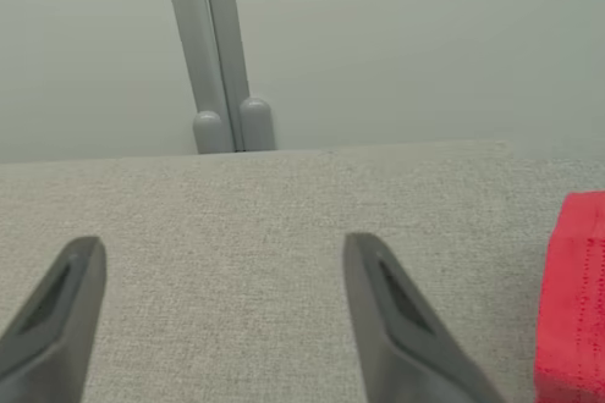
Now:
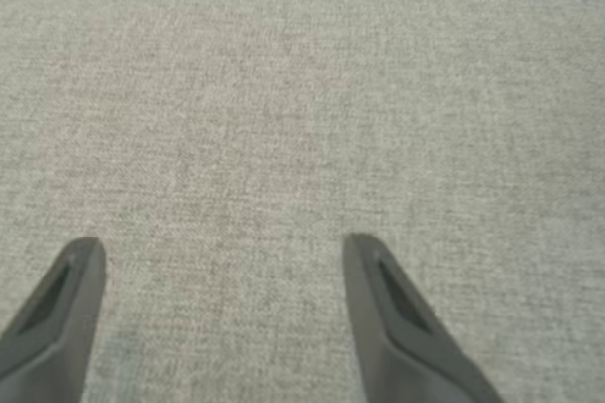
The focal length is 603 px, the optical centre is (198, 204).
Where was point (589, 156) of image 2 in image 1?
hidden
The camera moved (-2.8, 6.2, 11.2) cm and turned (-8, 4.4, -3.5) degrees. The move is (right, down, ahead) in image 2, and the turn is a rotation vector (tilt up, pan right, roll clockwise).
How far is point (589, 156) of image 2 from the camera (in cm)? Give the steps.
Same point in image 1: hidden, so can't triangulate
Depth by eye ≈ 13.8 cm
